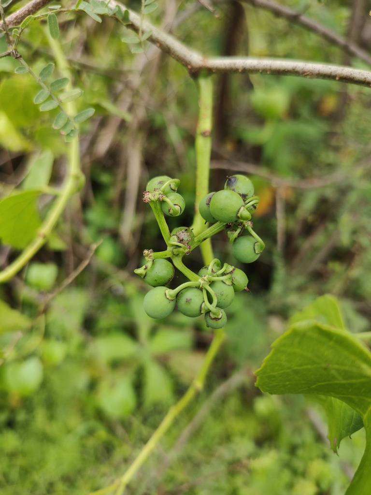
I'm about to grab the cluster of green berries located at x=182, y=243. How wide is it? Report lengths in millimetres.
About 35 mm across.
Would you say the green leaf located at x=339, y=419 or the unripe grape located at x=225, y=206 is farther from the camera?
The green leaf is more distant.
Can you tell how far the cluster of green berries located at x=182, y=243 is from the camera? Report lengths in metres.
About 0.15 m.
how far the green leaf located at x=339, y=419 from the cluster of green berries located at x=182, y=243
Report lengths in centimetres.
I get 8 cm.
